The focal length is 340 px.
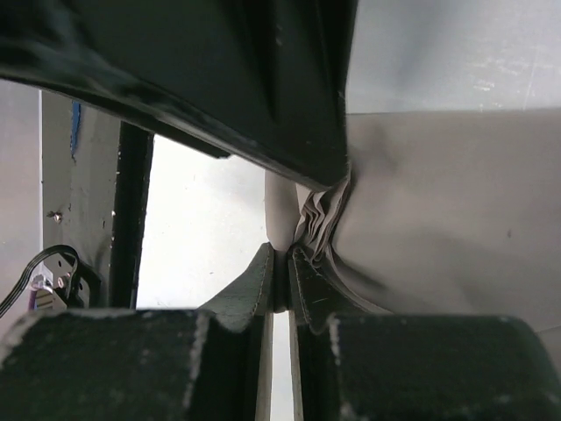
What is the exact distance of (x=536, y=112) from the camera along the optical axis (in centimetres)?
9.9

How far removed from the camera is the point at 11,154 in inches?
13.88

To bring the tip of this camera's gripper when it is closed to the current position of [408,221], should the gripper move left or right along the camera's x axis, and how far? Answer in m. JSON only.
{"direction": "right", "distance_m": 0.046}

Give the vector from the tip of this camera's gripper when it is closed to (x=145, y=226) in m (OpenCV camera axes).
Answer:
(-0.094, -0.007, 0.083)

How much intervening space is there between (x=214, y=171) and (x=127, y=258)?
0.418 ft

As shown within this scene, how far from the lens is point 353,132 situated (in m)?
0.132

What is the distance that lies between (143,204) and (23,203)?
0.708 ft

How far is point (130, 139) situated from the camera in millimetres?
231

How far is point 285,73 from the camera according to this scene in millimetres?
76

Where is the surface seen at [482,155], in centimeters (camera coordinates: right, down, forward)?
(6.3, -1.8, 10.8)

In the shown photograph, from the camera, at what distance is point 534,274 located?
0.104 m

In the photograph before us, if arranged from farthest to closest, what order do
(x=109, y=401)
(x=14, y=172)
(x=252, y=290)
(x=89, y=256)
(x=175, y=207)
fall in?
(x=14, y=172) → (x=89, y=256) → (x=175, y=207) → (x=252, y=290) → (x=109, y=401)

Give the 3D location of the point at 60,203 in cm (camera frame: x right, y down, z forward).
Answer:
(-19.5, -0.8, 29.4)

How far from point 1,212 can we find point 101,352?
0.490 meters

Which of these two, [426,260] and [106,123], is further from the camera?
[106,123]

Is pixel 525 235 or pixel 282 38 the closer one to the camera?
pixel 282 38

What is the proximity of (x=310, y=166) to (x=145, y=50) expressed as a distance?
0.051 m

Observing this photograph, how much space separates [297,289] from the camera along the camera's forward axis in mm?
94

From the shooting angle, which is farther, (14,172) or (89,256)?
(14,172)

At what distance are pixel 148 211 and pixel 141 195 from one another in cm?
1.6

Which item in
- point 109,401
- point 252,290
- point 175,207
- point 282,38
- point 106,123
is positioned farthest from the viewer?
point 106,123

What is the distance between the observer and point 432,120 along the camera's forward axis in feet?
0.380

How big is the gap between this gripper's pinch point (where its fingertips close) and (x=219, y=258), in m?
0.055

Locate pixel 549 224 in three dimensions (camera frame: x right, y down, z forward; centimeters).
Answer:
(7.9, 0.3, 10.0)

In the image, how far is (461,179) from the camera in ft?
0.370

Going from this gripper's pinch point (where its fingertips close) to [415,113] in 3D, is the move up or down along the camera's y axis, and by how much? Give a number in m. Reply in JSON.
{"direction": "up", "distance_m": 0.051}

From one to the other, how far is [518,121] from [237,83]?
0.086 m
